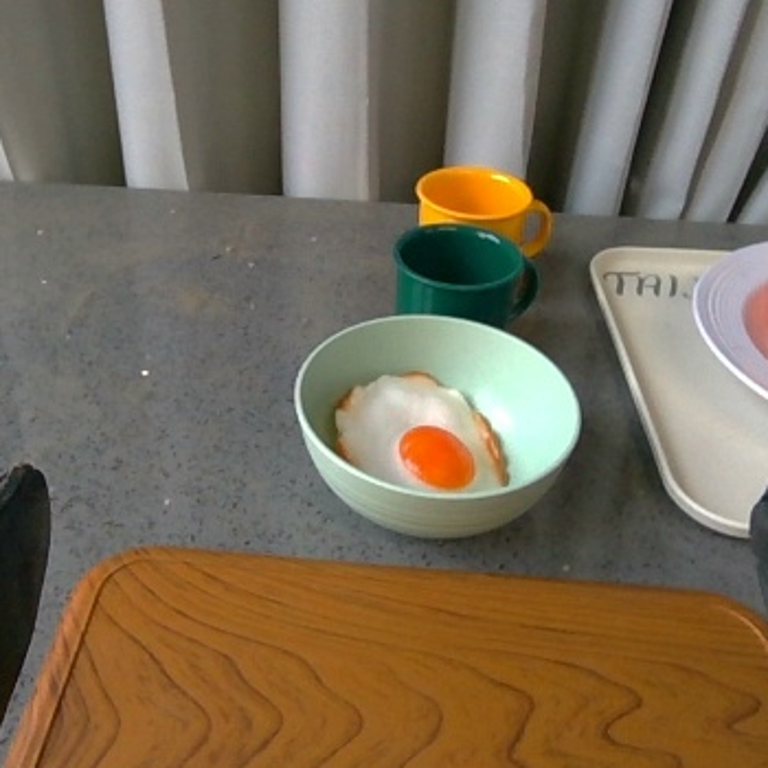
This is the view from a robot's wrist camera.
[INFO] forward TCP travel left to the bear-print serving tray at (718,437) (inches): 11.7
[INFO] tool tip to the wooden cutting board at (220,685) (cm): 26.1
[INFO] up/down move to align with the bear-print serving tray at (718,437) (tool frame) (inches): 8.9 down
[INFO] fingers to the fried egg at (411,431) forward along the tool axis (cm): 26.9
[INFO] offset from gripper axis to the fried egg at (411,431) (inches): 1.6 right / 7.8 down
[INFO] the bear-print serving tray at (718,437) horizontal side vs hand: right
